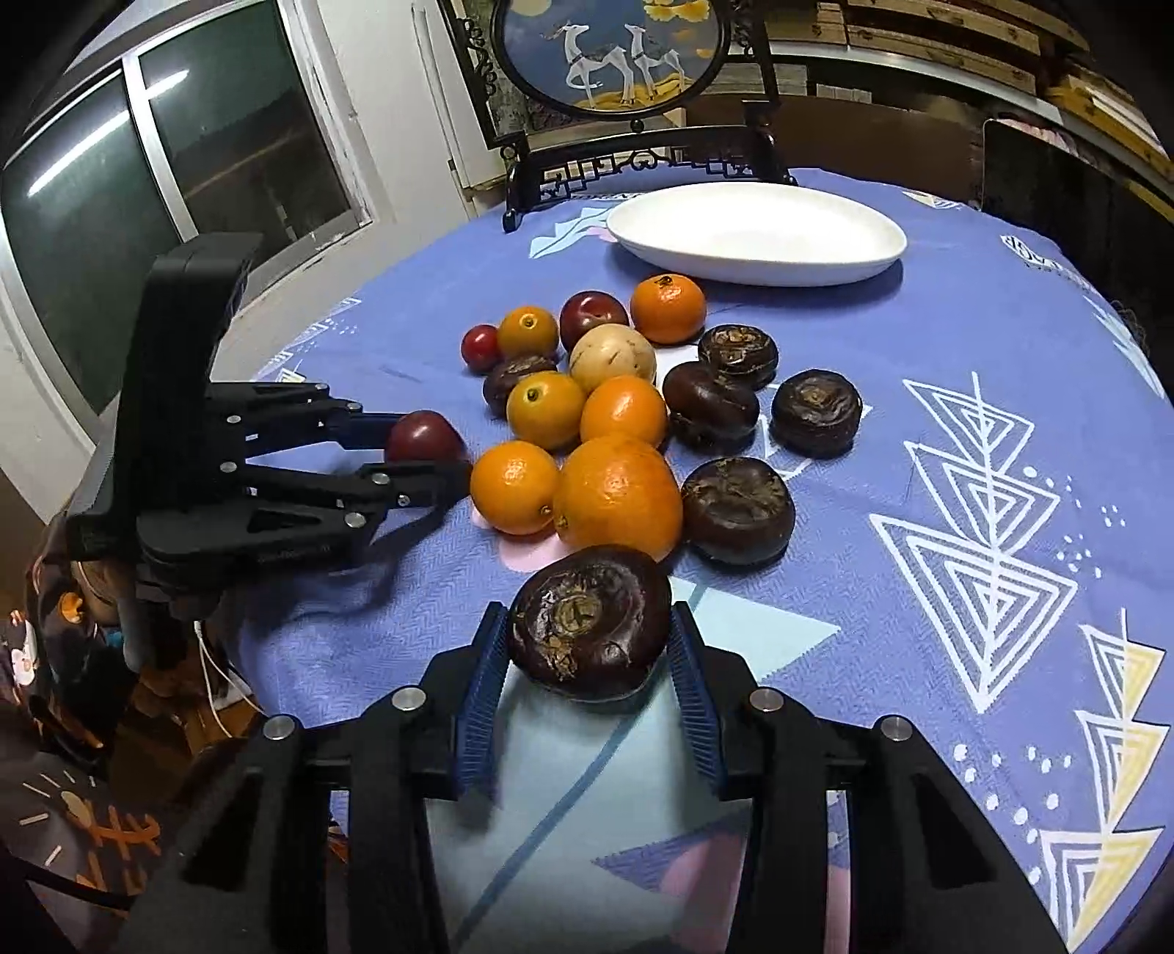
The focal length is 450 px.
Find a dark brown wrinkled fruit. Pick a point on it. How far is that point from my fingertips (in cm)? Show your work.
Where the fingertips would meet: at (593, 624), depth ~ 12.9 cm
Dark brown wrinkled fruit: at (588, 621), depth ~ 10.8 cm
Forward = object depth - fingertip depth = 10.8 - 12.9 = -2.1 cm
Right of the fingertips ~ -0.1 cm
Down from the fingertips ~ -0.7 cm
Total distance = sqrt(forward**2 + right**2 + down**2) = sqrt((-2.1)**2 + (-0.1)**2 + (-0.7)**2) = 2.2 cm
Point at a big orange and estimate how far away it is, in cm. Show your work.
Location: (617, 492)
Edge pixels: (557, 486), (682, 504)
Size in the image = sqrt((682 - 557)**2 + (504 - 486)**2) = 126 px
Physical size ~ 3.9 cm
Distance from the camera = focal length * physical size / size in the image = 450 * 3.9 / 126 = 13.9 cm
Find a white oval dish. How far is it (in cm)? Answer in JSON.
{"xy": [743, 233], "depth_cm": 33.8}
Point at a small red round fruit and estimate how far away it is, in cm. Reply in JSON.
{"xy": [478, 346], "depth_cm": 25.6}
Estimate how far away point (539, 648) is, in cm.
10.6
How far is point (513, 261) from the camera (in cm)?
40.8
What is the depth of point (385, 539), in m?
0.192
